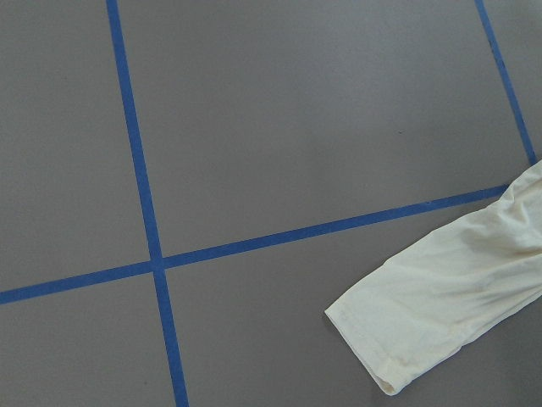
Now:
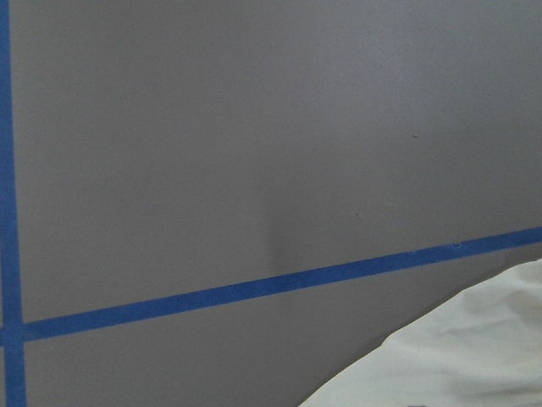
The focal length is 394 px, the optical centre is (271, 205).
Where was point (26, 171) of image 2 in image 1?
[153, 162]
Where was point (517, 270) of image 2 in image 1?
[466, 216]
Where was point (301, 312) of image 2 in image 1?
[333, 246]
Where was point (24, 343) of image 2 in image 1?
[165, 270]
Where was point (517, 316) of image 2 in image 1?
[467, 245]
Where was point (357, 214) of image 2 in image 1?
[365, 184]
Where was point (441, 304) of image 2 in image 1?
[419, 239]
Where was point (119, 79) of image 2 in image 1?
[206, 99]
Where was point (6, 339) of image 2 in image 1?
[153, 268]
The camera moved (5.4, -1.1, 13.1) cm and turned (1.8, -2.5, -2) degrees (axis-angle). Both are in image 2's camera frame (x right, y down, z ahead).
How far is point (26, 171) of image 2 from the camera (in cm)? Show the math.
In image 1: (153, 162)
Lens distortion: small
Without the rotation = (153, 162) rotated by (-1.8, 2.5, 2) degrees = (173, 171)
Parallax in x = 173 − 26 = 147 px
Pixels from centre = 173 − 271 = -98 px
Depth = (focal length × move right − pixels from centre × move ahead) ÷ parallax = (394 × 5.4 − (-98) × 13.1) ÷ 147 = (2127.6 − (-1283.8)) ÷ 147 = 3411.4 ÷ 147 = 23.2 cm
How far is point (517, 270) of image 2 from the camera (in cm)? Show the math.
In image 1: (466, 216)
Lens distortion: small
Without the rotation = (466, 216) rotated by (-1.8, 2.5, 2) degrees = (487, 236)
Parallax in y = 236 − 270 = -34 px
Pixels from centre = 236 − 205 = 31 px
Depth = (focal length × move down − pixels from centre × move ahead) ÷ parallax = (394 × (-1.1) − 31 × 13.1) ÷ (-34) = (-433.4 − 406.1) ÷ (-34) = -839.5 ÷ (-34) = 24.7 cm
